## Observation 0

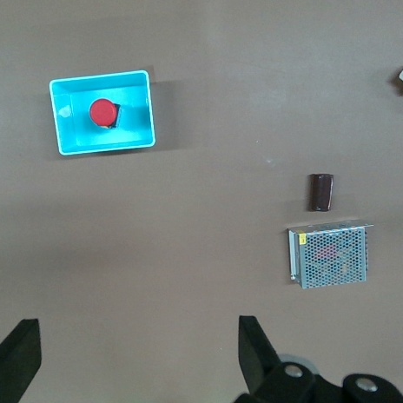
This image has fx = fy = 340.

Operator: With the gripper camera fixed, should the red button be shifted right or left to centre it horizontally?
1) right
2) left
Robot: 1
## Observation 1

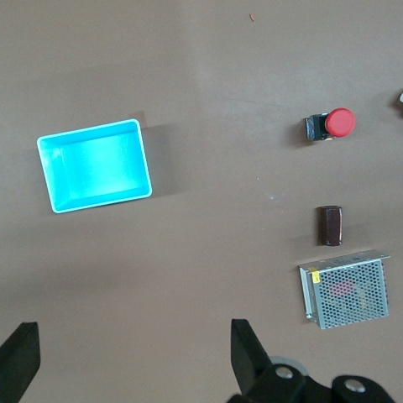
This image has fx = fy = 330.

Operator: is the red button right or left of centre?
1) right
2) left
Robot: 1
